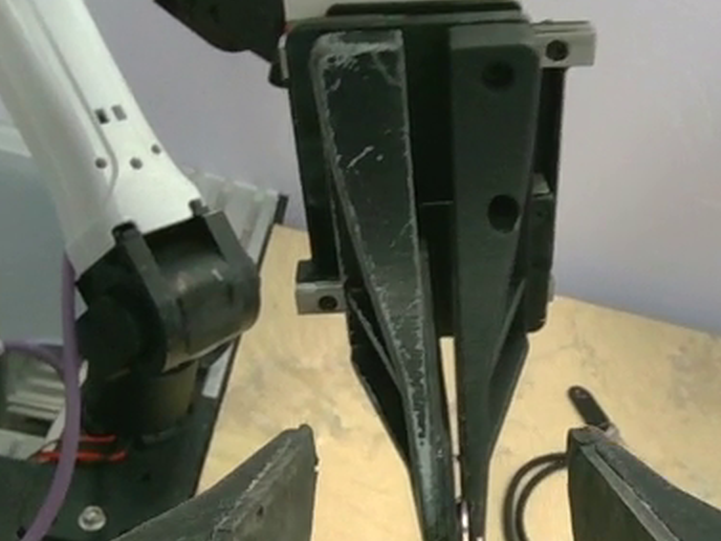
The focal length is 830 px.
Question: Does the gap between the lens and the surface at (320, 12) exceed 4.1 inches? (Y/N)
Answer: Y

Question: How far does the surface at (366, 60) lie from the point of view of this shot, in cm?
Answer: I'd say 19.4 centimeters.

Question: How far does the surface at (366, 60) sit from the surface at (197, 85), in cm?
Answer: ~56.3 centimeters

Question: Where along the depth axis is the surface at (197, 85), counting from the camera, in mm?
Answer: 729 millimeters from the camera.

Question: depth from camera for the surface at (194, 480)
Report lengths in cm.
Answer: I'd estimate 51.3 centimeters.

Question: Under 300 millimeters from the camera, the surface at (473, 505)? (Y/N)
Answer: Y

